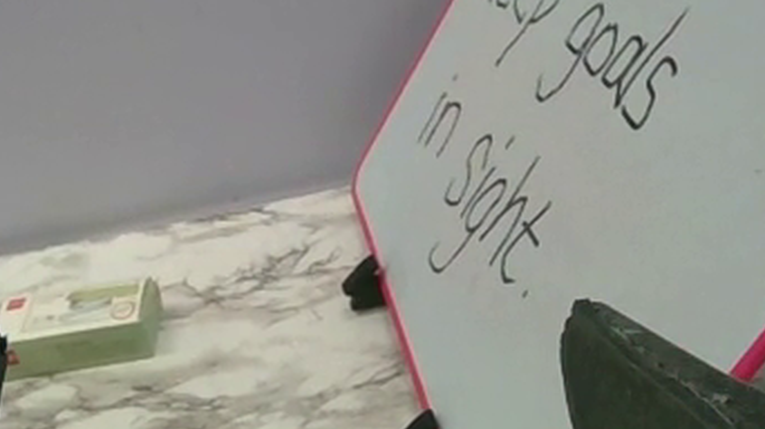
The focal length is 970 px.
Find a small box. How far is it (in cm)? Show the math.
Pixel: (92, 327)
Edge pixels: (74, 291), (86, 368)
Span in pixels = sqrt((86 - 74)^2 + (368 - 291)^2) = 78 px
Real span: about 5.4 cm
Distance from the camera = focal length * real span / span in pixels = 970 * 5.4 / 78 = 67.2 cm
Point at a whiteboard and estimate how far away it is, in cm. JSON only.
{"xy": [692, 88], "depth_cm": 41.6}
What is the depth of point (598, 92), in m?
0.48
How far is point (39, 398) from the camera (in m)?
0.65
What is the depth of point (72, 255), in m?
0.80
